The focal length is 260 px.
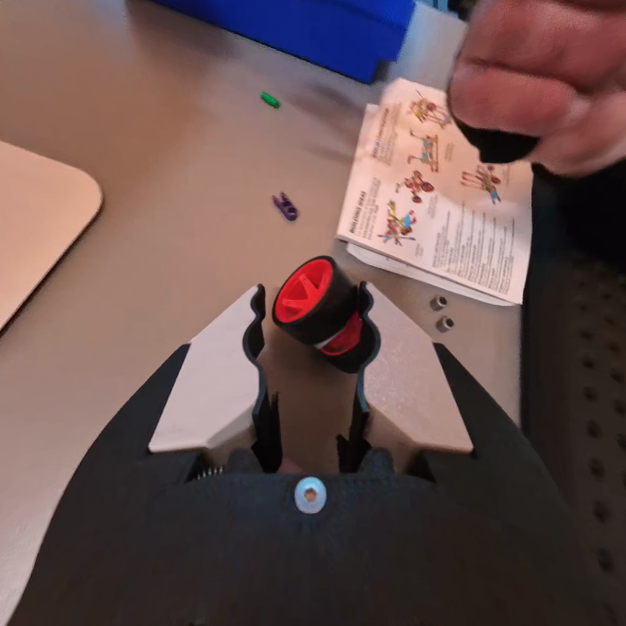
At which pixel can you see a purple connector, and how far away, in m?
(285,207), 0.202 m

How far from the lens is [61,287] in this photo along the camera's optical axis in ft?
0.510

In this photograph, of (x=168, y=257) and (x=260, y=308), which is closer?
(x=260, y=308)

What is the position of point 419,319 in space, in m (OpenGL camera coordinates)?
(0.077, -0.005, -0.192)

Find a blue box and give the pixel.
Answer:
[305, 30]

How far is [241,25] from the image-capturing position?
0.262m

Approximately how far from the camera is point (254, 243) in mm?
189

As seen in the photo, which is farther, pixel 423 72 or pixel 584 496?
pixel 423 72

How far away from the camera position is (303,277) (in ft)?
0.463

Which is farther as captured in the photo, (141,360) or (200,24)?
(200,24)

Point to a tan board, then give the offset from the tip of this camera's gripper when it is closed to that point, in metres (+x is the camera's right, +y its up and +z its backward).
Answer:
(40, 210), offset (-0.173, 0.050, -0.015)

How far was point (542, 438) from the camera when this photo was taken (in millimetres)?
162

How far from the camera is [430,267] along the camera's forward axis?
0.635 ft

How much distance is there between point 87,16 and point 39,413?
0.346m

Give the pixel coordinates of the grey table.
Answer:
(169, 169)

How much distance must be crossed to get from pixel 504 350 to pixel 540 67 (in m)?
0.164

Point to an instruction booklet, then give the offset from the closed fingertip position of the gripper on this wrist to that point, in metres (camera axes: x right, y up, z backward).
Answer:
(440, 216), offset (0.102, 0.061, -0.058)

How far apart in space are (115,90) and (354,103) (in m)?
0.212

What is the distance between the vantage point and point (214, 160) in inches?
8.22

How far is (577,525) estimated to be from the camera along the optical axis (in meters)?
0.138

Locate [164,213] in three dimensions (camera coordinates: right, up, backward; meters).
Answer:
(-0.104, 0.070, -0.185)

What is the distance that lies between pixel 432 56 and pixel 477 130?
0.980 feet
